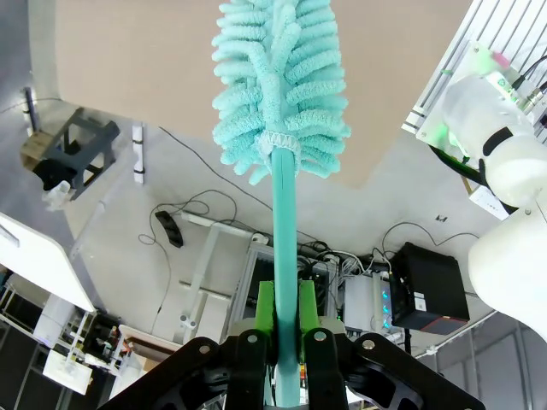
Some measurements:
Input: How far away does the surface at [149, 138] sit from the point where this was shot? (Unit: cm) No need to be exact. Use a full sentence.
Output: The surface at [149, 138] is at a depth of 164 centimeters.
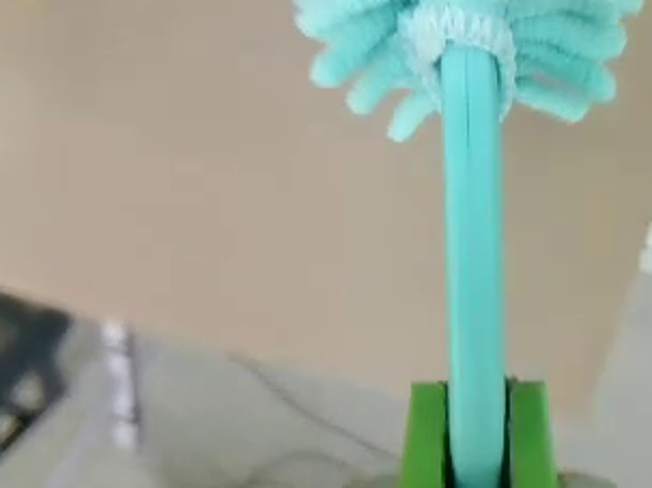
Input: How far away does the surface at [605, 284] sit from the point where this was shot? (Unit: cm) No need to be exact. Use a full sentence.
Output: The surface at [605, 284] is at a depth of 56 centimeters.
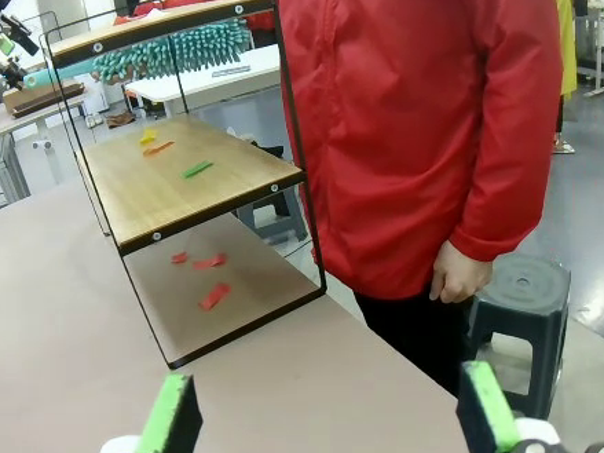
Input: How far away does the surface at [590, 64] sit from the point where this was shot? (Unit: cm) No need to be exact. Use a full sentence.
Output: The surface at [590, 64] is at a depth of 389 centimeters.
